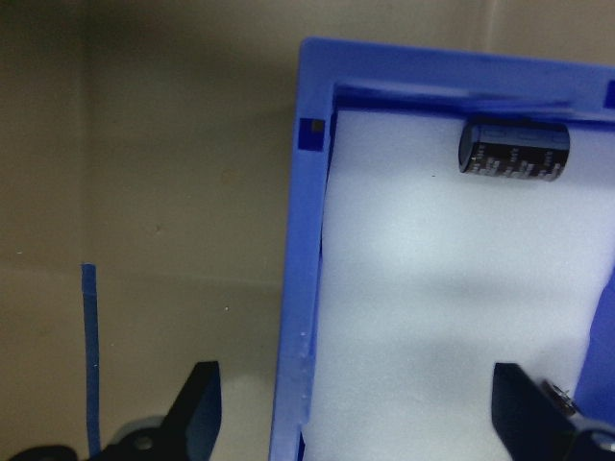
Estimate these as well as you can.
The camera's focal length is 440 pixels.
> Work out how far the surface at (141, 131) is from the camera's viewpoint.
Looks like 28.0 cm.
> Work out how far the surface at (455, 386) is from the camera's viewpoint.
Looks like 29.0 cm.
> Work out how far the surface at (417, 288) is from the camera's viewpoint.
Looks like 27.5 cm.
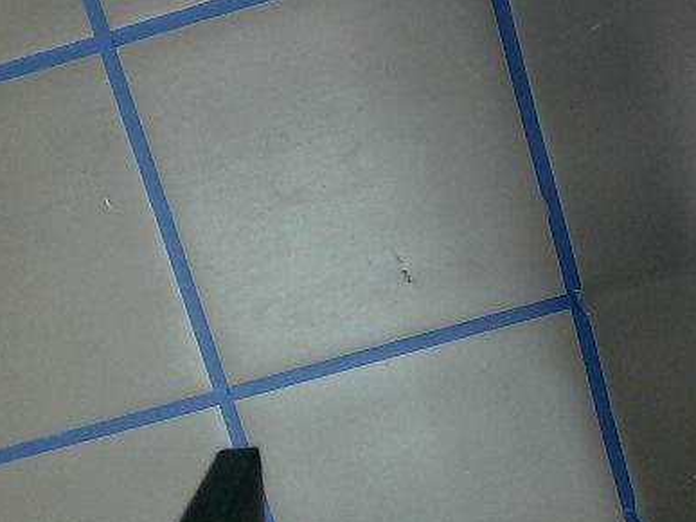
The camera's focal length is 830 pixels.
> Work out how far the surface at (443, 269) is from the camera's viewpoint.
Looks like 53.4 cm.
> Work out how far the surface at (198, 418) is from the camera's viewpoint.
Looks like 57.4 cm.
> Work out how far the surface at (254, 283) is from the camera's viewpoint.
Looks like 54.9 cm.
